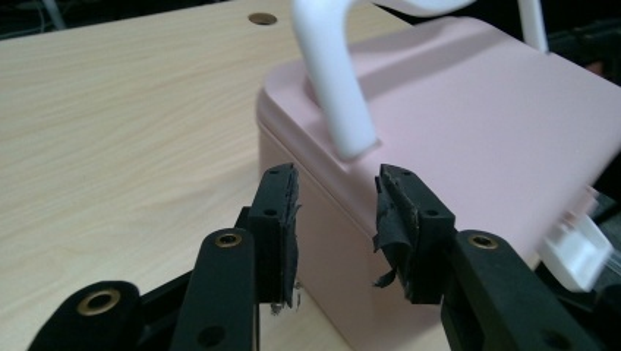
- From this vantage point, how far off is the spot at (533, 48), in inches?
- 8.9 inches
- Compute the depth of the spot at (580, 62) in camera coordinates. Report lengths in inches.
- 11.2 inches
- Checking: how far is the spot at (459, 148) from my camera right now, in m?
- 0.150 meters
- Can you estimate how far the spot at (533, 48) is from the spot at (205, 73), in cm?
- 35.6 centimeters
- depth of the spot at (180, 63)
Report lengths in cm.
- 42.5 centimeters
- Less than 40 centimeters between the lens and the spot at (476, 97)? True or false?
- True
